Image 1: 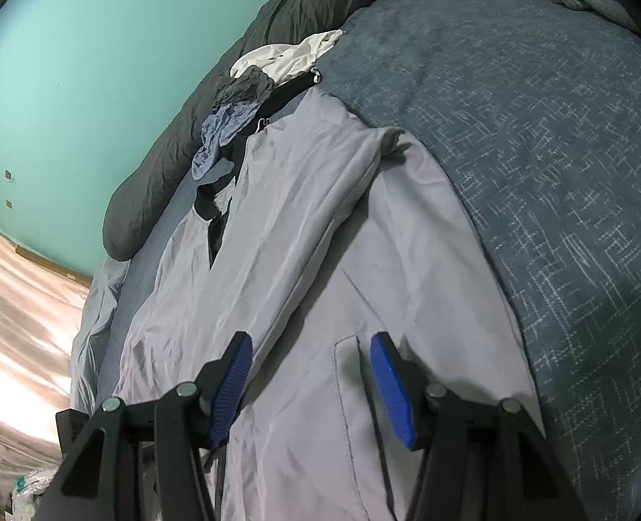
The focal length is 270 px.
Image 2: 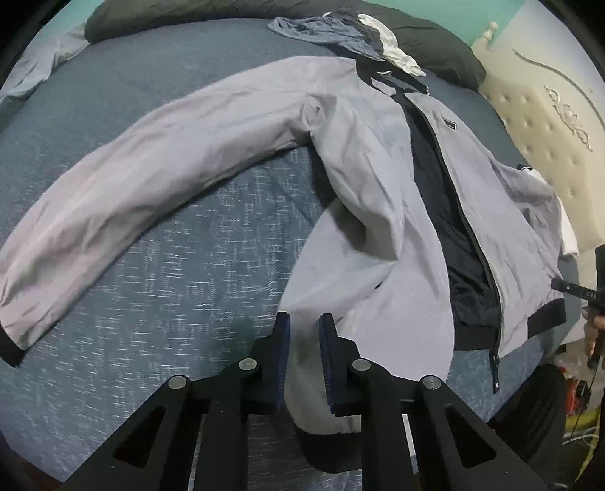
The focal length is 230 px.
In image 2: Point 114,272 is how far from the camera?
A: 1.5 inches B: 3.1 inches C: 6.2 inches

C

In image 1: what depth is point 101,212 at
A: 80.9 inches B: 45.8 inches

B

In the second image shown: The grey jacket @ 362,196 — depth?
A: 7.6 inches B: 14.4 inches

A

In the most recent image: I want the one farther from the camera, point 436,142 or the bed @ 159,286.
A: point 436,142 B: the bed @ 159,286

A

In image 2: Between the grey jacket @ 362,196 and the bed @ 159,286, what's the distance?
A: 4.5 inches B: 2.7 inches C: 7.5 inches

C

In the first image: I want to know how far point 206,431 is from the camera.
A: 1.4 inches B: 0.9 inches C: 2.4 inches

C

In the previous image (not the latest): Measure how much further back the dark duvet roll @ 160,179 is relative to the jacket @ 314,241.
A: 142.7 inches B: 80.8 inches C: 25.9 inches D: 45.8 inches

C

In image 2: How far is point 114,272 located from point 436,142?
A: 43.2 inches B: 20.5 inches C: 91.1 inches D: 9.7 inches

B

